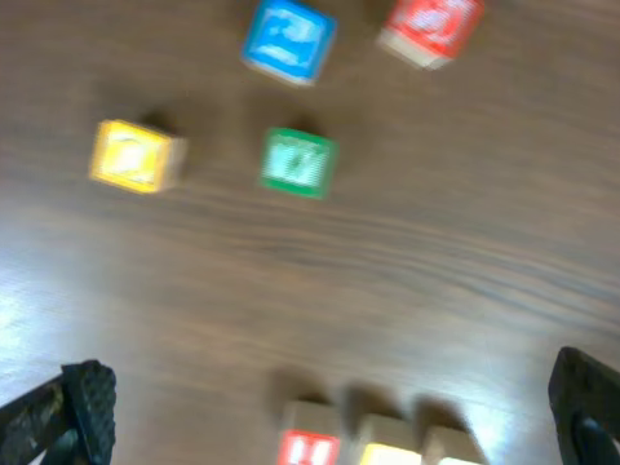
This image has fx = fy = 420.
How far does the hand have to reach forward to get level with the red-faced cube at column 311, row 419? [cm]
about 11.3 cm
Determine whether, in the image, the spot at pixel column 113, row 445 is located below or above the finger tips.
below
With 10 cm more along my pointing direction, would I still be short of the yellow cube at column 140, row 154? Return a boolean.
true
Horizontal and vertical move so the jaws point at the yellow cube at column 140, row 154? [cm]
9.2 cm left and 1.4 cm up
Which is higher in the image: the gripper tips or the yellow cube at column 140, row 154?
the yellow cube at column 140, row 154
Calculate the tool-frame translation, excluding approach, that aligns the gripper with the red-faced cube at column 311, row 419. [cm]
0.5 cm left and 14.8 cm down
